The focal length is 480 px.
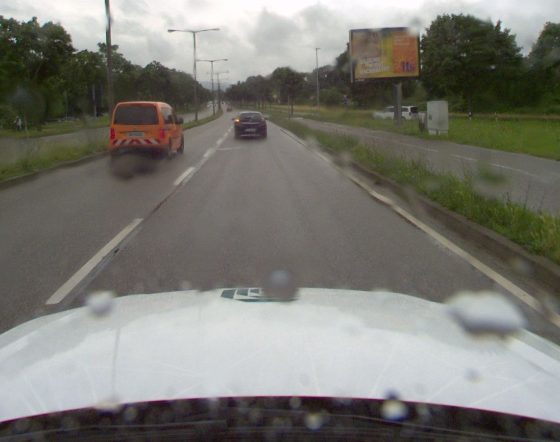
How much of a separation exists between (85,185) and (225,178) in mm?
2851

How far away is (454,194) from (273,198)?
9.38 ft

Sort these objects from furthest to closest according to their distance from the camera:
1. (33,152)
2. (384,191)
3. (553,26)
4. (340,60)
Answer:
(340,60)
(553,26)
(33,152)
(384,191)

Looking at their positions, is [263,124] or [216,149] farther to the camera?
[263,124]

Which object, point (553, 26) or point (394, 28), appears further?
point (553, 26)

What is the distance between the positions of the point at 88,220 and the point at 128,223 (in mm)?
712

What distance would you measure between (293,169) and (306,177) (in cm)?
137

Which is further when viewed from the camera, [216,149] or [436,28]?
[436,28]

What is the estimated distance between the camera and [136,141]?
12.5 metres

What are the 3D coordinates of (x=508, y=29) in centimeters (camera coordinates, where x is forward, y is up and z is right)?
(4864, 1996, 2424)

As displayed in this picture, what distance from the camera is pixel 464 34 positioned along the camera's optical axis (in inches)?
1947

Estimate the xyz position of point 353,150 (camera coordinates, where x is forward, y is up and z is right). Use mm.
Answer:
(13403, 1971, 2031)

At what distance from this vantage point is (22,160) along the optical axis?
1179 centimetres

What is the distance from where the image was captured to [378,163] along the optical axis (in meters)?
10.1

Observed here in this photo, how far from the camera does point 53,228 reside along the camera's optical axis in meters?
6.27

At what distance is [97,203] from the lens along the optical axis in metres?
7.80

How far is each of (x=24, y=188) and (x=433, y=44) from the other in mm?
50061

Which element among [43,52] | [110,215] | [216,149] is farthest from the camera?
[43,52]

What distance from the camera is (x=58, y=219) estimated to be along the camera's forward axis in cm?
675

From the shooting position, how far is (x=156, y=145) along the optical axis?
12609 mm

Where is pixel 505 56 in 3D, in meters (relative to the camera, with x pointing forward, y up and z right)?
(49.46, 17.23, 23.99)

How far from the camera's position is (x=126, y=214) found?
6.91 m

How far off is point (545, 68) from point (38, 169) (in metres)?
54.2
